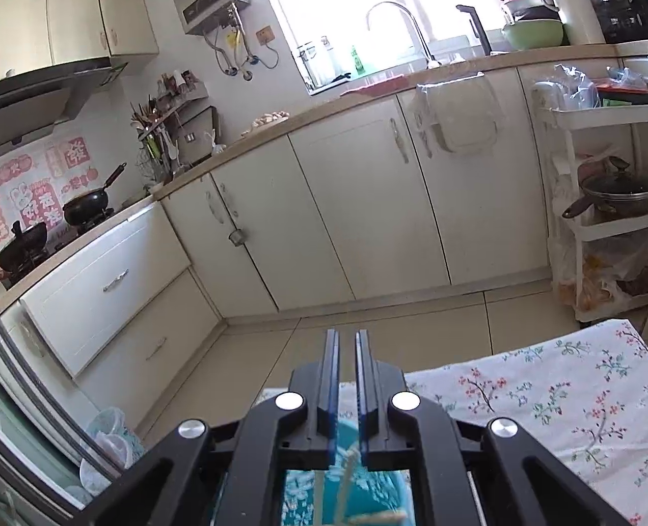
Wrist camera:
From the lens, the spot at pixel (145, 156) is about 1.625 metres away.
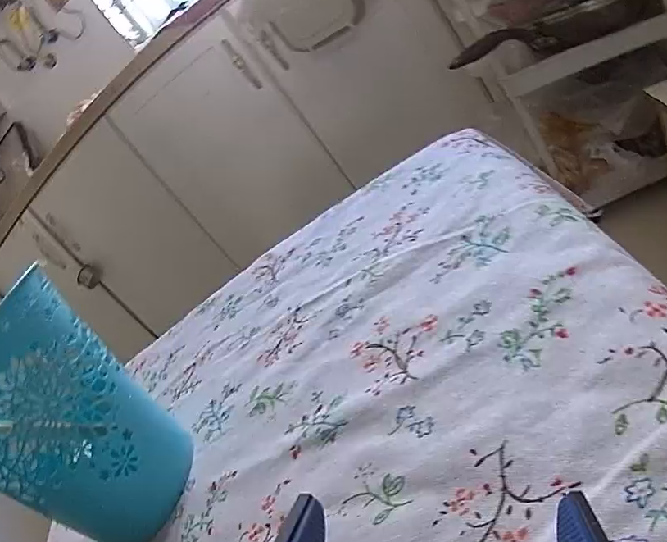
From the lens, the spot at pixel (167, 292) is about 1.353 metres away.
